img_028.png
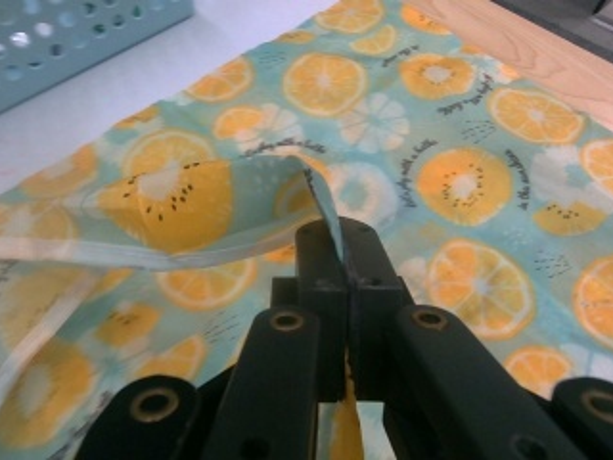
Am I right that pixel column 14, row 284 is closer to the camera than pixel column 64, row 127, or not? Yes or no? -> Yes.
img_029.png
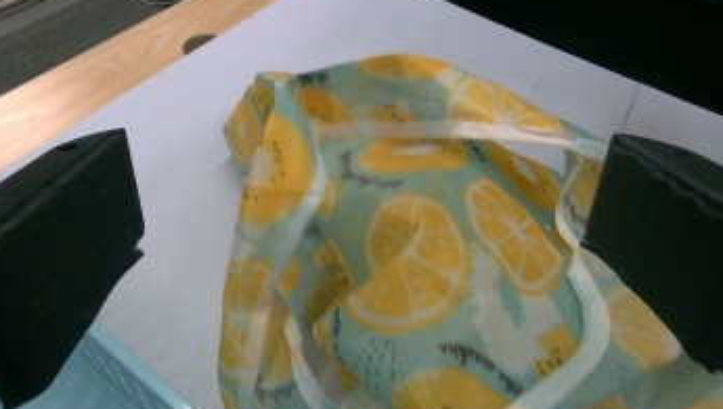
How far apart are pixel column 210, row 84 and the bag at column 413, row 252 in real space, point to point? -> 317 millimeters.
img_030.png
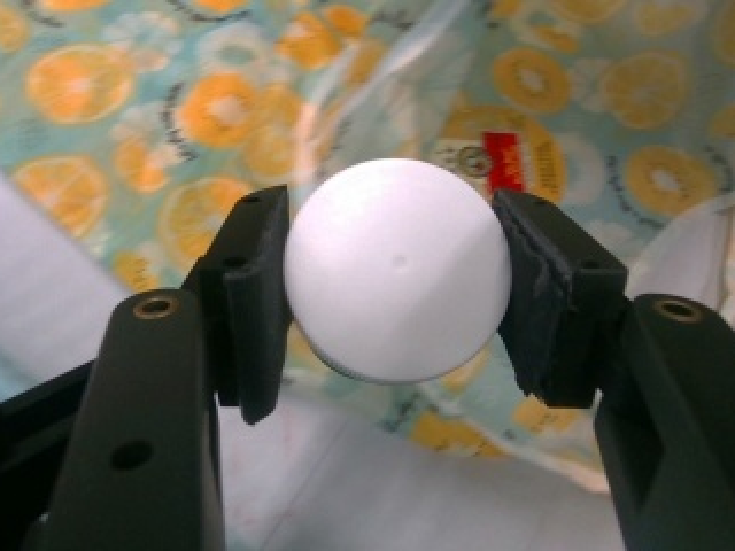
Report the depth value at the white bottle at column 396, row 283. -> 78 millimeters.
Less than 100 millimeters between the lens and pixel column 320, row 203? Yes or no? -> Yes.
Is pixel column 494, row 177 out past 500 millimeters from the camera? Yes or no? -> No.
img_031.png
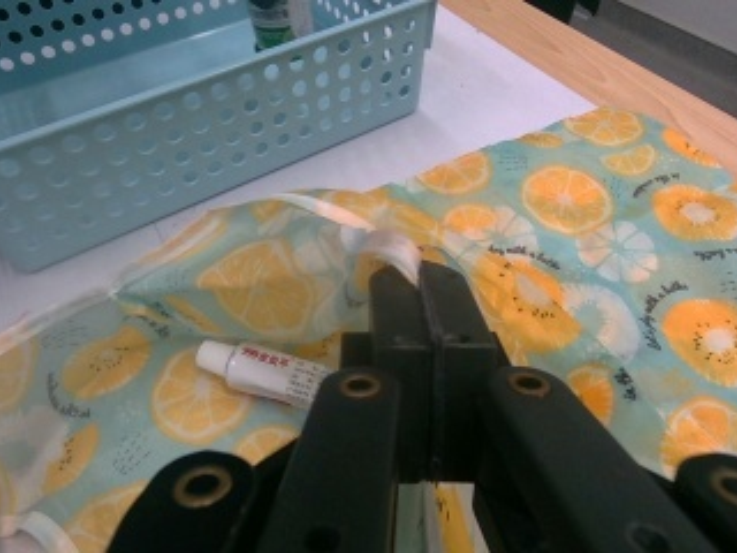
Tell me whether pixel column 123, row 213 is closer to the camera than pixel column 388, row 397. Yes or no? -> No.
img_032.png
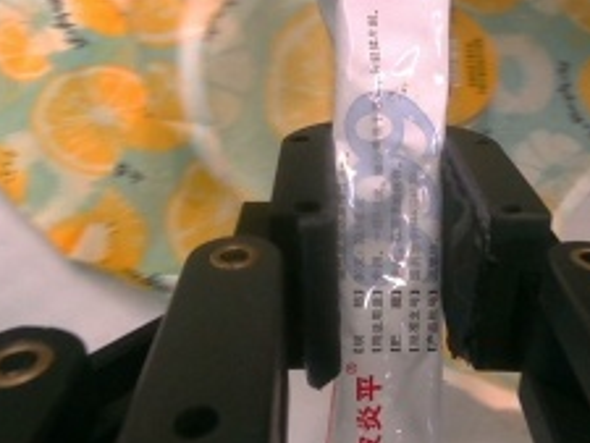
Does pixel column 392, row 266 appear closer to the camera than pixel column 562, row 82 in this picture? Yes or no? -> Yes.
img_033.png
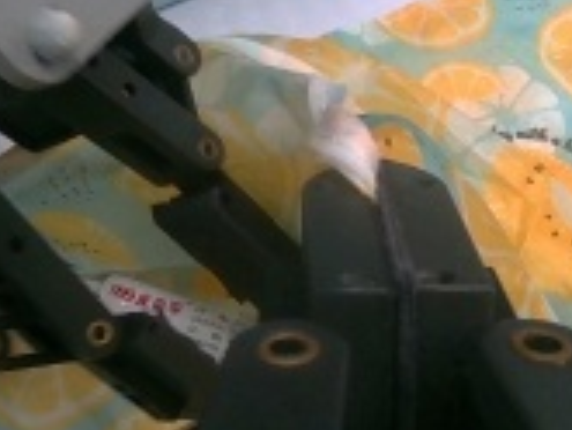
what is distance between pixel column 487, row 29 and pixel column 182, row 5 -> 124 millimeters.
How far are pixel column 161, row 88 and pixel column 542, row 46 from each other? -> 173 millimeters.
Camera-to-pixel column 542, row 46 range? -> 283 millimeters.
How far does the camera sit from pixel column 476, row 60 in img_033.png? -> 280 millimeters.
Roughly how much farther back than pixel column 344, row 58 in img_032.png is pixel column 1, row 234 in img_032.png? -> 144 millimeters.
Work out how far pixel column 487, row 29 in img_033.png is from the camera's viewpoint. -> 287 millimeters.
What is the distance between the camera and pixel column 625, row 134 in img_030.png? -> 290 millimeters.
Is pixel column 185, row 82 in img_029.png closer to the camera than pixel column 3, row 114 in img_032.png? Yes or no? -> No.
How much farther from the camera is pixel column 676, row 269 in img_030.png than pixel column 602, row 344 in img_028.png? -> 72 millimeters.
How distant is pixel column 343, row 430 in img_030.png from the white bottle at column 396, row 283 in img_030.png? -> 154 millimeters.
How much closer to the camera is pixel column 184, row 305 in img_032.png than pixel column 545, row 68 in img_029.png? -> 444 millimeters.
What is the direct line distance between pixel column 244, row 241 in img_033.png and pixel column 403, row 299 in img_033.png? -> 99 millimeters.
